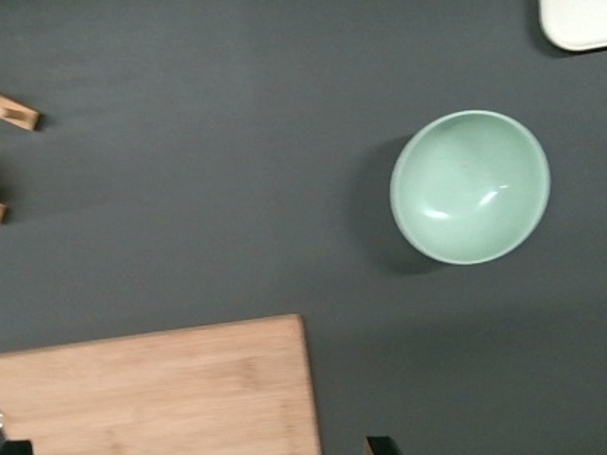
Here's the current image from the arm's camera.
Should the operator aim the camera further left or right to push the cutting board @ (172, 436) out of the frame sooner?
right
Stitching this image onto the left end of a panorama, would the cutting board @ (172, 436) sit nearer the stitch line than the far edge?
no
